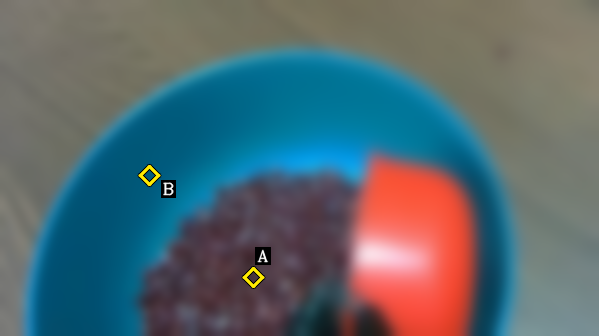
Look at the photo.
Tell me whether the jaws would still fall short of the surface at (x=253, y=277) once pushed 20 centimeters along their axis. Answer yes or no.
No

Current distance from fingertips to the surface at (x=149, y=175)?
Roughly 16.2 centimeters

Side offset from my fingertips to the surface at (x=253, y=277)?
4.3 centimeters left

